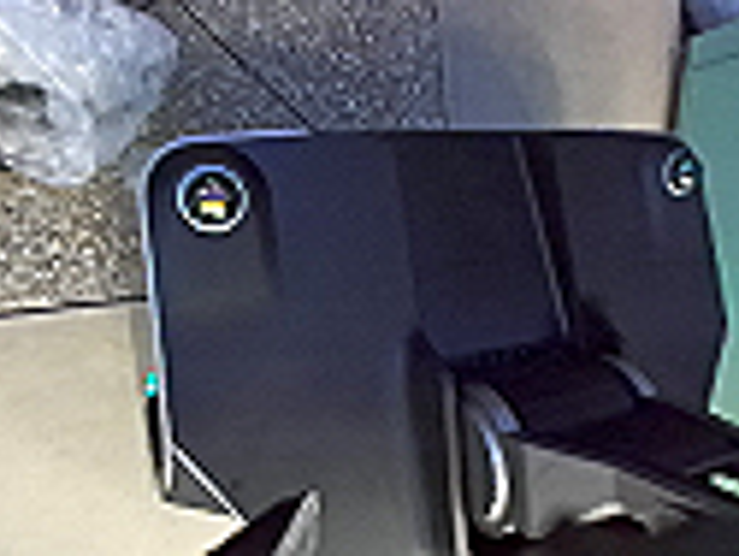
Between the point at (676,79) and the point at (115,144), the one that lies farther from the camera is the point at (676,79).
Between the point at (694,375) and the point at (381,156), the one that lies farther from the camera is the point at (694,375).
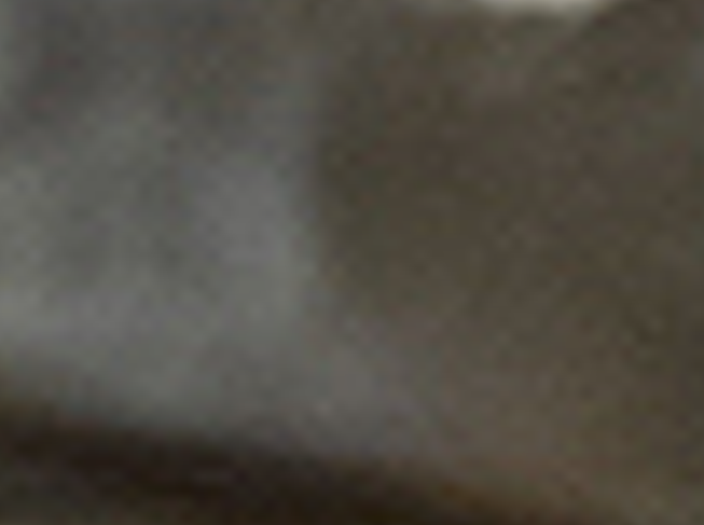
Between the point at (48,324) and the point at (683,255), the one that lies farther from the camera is the point at (683,255).
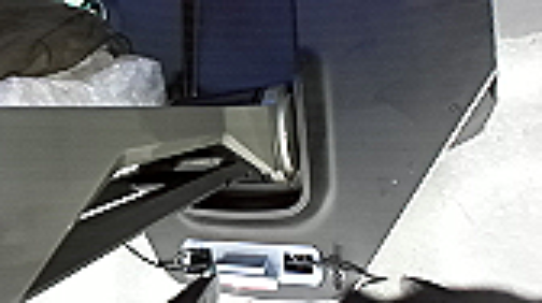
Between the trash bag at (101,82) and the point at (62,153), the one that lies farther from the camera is the trash bag at (101,82).
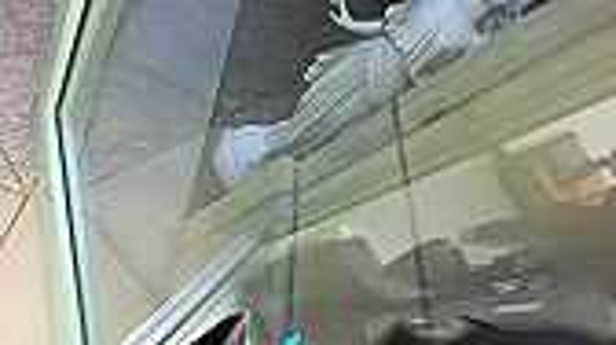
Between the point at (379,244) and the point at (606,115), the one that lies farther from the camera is the point at (379,244).
